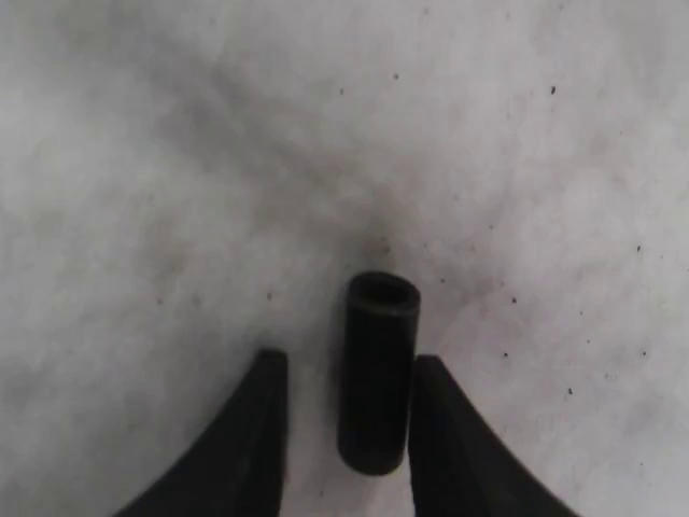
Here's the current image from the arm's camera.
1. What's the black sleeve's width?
approx. 16mm
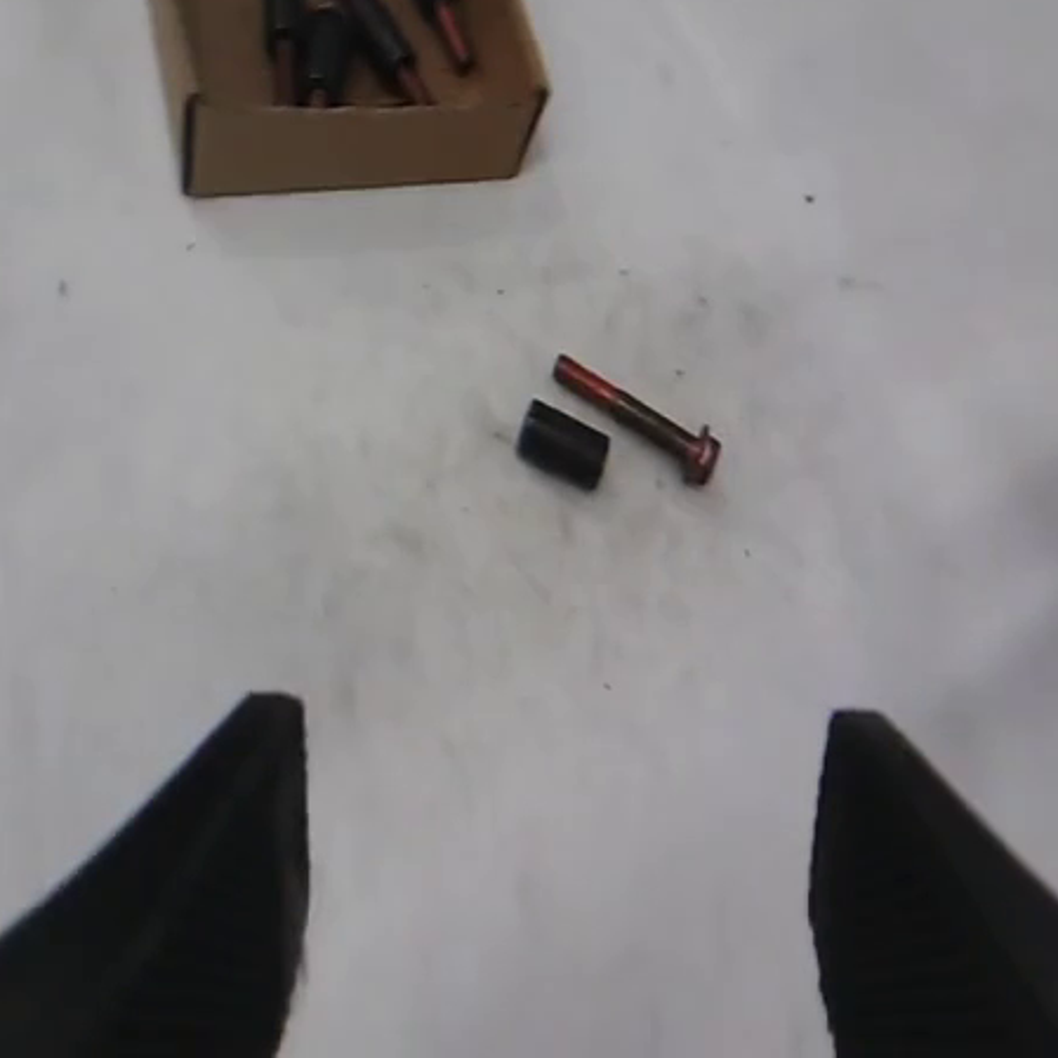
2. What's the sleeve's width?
approx. 20mm
